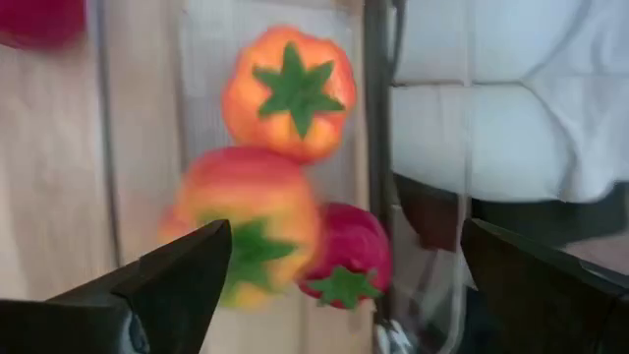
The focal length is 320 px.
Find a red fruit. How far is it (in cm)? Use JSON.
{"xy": [348, 278], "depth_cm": 17.9}
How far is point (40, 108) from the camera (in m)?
0.182
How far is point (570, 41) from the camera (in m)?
0.474
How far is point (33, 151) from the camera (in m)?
0.184
